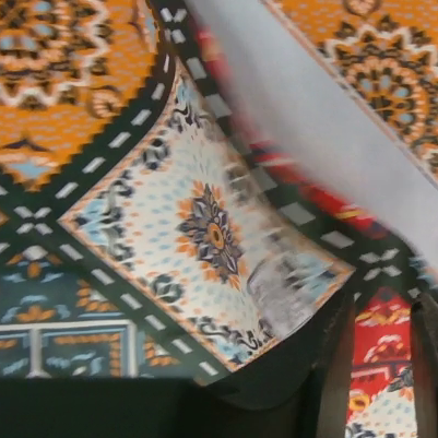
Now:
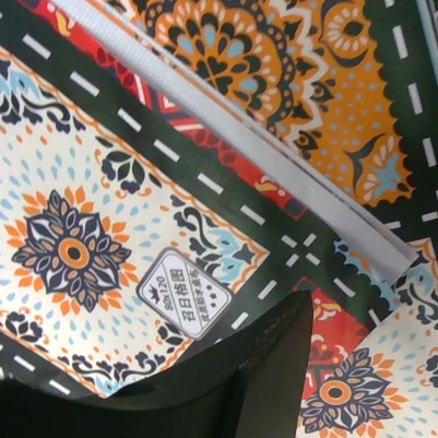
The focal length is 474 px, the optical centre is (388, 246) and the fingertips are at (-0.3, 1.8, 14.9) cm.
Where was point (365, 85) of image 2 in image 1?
out of view
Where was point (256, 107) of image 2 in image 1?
[406, 133]
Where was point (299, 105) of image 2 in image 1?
[436, 136]
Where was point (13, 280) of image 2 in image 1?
[173, 245]
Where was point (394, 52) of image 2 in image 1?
out of view
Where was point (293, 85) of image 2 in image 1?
[434, 122]
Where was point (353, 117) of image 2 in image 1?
out of view
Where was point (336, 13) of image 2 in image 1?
out of view
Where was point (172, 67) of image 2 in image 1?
[352, 98]
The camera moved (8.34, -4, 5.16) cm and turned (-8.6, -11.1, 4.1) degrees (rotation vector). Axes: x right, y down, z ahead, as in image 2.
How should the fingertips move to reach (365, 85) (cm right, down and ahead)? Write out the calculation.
In image 1: out of view, so can't triangulate
Depth ~ 13.8 cm
Right of the camera = (x - centre x) * depth / focal length = (365 - 388) * 13.8 / 474 = -0.7 cm
Down from the camera = (y - centre y) * depth / focal length = (85 - 246) * 13.8 / 474 = -4.7 cm
From the fingertips = (right, down, depth) - fingertips = (-0.7, -4.7, 13.8) - (-0.3, 1.8, 14.9) = (-0.4, -6.5, -1.1) cm
If I closed now, would that point be between the fingertips? no
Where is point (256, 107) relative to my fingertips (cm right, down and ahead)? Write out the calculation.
In image 1: (406, 133)
Lens distortion: small
Corrected for the turn = (406, 133) rotated by (8.6, 11.1, -4.1) degrees = (492, 46)
Parallax in x = 492 - 256 = 236 px
Pixels from centre = 492 - 388 = 104 px
Depth = (focal length * move right - pixels from centre * move ahead) / parallax = (474 * 8.34 - 104 * 5.16) / 236 = (3953.16 - 536.64) / 236 = 3416.52 / 236 = 14.5 cm
Right of the camera = (x - centre x) * depth / focal length = (256 - 388) * 14.5 / 474 = -4.0 cm
Down from the camera = (y - centre y) * depth / focal length = (107 - 246) * 14.5 / 474 = -4.3 cm
From the fingertips = (right, down, depth) - fingertips = (-4.0, -4.3, 14.5) - (-0.3, 1.8, 14.9) = (-3.7, -6.1, -0.4) cm
If I closed now, would that point be between the fingertips? no
